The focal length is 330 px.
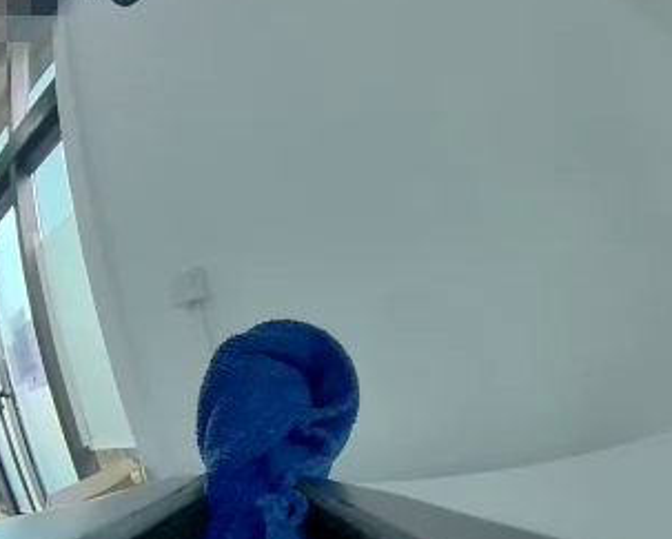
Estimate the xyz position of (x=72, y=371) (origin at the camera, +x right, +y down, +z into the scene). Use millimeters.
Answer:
(-1332, 502, 1306)

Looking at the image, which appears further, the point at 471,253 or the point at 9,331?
the point at 9,331

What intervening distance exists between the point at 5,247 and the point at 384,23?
235.0 cm

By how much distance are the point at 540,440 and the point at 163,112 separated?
1150mm

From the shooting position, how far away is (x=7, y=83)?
1458 mm

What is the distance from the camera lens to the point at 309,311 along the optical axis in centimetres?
68.6

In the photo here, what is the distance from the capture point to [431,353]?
24.67 inches

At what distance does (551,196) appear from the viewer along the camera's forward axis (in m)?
0.589

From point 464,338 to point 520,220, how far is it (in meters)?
0.233

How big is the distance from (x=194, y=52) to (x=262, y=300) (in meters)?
0.689

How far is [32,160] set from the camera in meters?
1.415

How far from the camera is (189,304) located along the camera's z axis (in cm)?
75.8

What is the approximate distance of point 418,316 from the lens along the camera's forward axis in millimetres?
636

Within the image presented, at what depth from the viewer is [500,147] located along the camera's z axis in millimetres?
611

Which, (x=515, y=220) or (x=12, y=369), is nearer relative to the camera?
(x=515, y=220)

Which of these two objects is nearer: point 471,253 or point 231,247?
point 471,253

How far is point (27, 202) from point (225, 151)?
1598mm

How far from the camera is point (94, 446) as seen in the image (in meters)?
1.249

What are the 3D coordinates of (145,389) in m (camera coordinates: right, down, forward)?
(-0.521, 0.330, 0.783)

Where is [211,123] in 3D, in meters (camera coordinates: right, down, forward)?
(-0.286, -0.365, 0.753)

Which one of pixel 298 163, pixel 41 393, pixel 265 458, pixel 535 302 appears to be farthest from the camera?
pixel 41 393

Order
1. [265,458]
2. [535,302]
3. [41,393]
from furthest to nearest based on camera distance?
[41,393] > [535,302] > [265,458]

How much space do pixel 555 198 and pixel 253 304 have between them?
0.629m
